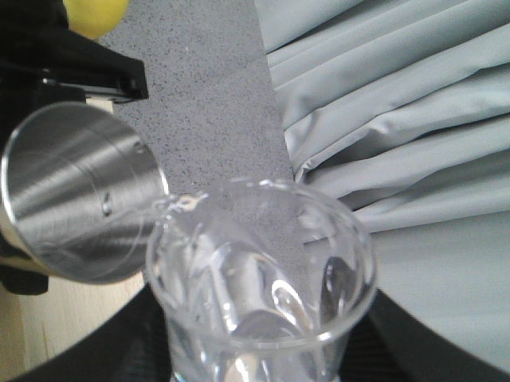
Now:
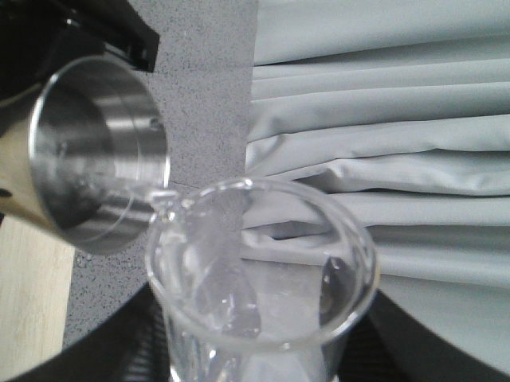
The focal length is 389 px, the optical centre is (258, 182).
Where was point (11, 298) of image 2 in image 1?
hidden
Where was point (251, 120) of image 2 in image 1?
[280, 107]
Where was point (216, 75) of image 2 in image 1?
[230, 76]
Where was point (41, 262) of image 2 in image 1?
[115, 300]
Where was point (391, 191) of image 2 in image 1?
[446, 130]
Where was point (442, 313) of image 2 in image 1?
out of view
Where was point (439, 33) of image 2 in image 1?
out of view
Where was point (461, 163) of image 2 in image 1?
out of view
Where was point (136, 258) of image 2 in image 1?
hidden
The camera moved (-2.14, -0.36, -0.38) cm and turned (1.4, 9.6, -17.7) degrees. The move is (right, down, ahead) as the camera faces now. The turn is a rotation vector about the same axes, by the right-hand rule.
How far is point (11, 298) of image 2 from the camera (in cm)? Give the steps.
Same point in image 1: hidden, so can't triangulate
Depth ≈ 21.2 cm
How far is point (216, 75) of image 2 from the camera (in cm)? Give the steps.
Same point in image 1: (230, 76)
Lens distortion: small
Without the rotation = (230, 76) rotated by (-1.4, -9.6, 17.7) degrees = (198, 70)
Disparity in x = 198 − 216 = -18 px
Pixels from centre = 198 − 258 = -60 px
Depth = (focal length × move right − pixels from centre × move ahead) / disparity = (389 × (-2.14) − (-60) × (-0.38)) / (-18) = (-832.46 − 22.8) / (-18) = -855.26 / (-18) = 47.5 cm
